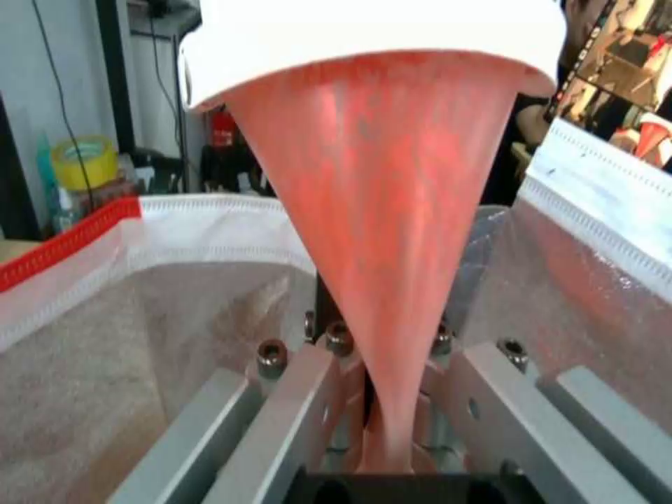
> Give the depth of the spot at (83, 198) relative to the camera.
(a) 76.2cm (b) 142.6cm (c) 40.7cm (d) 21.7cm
a
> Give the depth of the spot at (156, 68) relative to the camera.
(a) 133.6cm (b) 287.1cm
a
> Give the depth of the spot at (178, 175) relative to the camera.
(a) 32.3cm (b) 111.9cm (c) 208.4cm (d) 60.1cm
b
